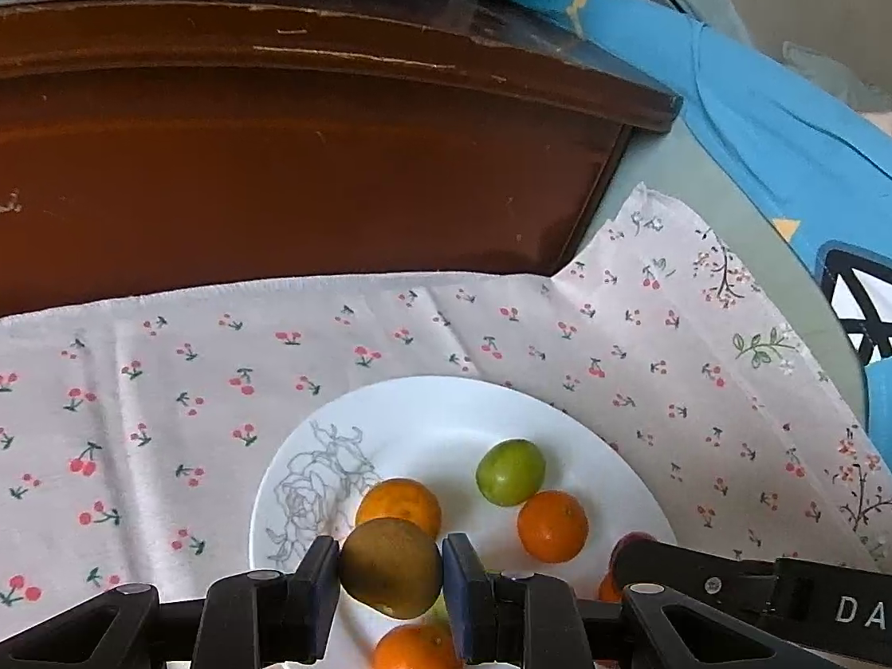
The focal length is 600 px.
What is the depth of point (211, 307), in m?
0.31
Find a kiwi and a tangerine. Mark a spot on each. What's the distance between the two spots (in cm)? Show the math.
Kiwi: pixel (392, 565), depth ≈ 14.2 cm
Tangerine: pixel (552, 518), depth ≈ 24.9 cm
Gap across the image ≈ 6.9 cm
Depth gap = 24.9 - 14.2 = 10.7 cm
Distance = √(gap across the image² + depth gap²) = √(6.9² + 10.7²) = 12.7 cm
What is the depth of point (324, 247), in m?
0.34
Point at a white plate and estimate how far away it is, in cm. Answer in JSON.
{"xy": [427, 428], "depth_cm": 29.3}
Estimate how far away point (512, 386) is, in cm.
34.4
